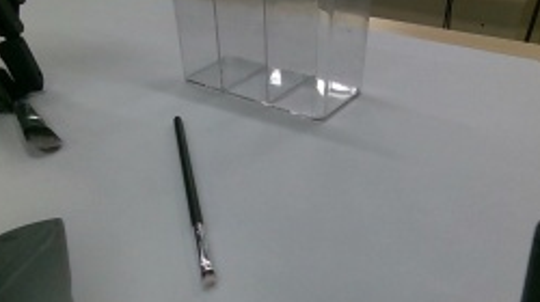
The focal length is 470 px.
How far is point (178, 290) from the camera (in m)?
0.197
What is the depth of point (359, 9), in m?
0.284
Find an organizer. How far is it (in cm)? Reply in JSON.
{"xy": [271, 3], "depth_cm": 27.6}
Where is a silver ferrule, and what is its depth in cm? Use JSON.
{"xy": [206, 268], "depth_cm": 20.1}
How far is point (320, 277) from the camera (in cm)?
19.9
